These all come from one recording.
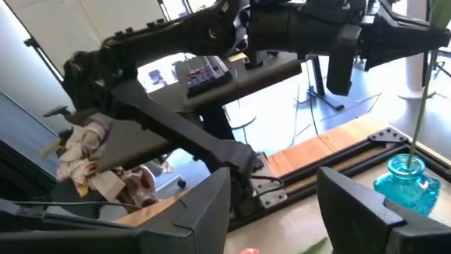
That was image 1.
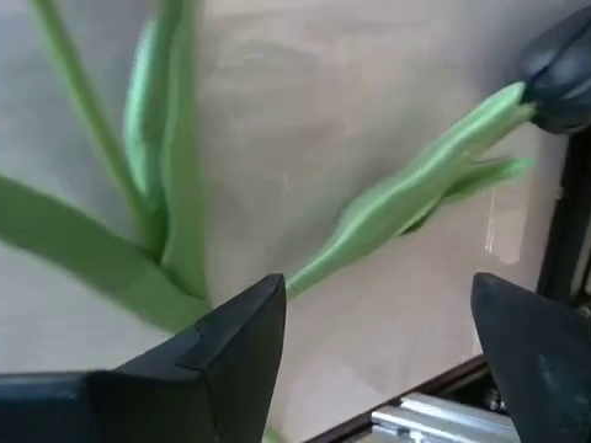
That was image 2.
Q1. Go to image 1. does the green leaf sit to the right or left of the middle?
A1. Right

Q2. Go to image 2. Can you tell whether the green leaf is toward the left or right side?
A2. Left

